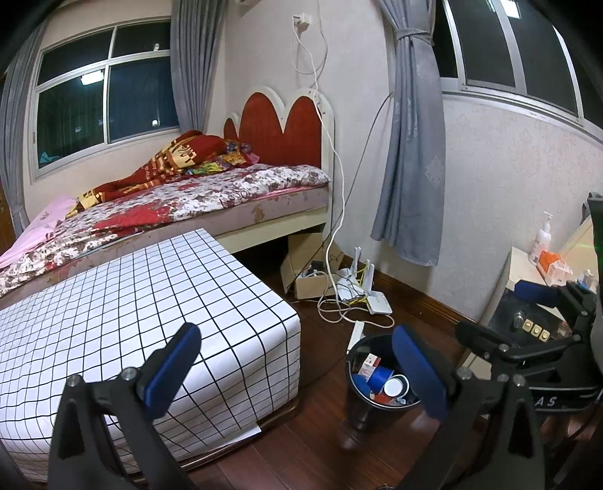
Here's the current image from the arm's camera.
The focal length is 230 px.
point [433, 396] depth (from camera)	6.6 cm
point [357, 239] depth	119.2 cm
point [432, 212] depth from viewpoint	66.0 cm
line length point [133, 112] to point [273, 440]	250.9 cm
